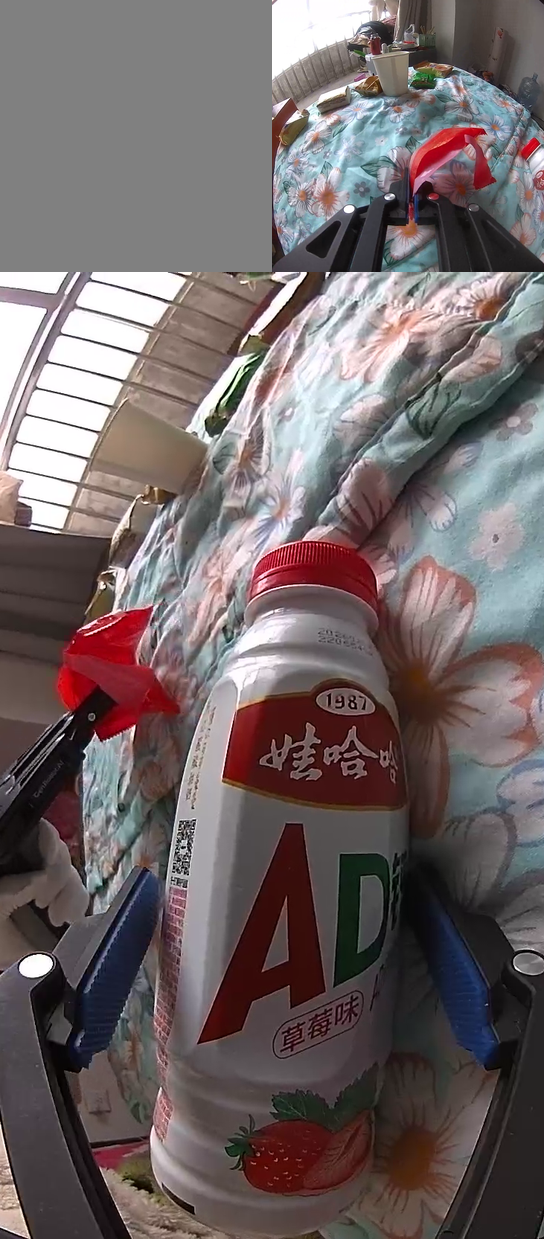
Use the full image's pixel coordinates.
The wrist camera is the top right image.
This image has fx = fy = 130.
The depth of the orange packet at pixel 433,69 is 0.317 m.
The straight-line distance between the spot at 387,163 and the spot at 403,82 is 0.164 m.
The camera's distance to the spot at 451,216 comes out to 0.059 m.
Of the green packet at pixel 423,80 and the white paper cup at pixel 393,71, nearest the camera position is the white paper cup.
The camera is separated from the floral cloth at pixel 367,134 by 0.184 m.
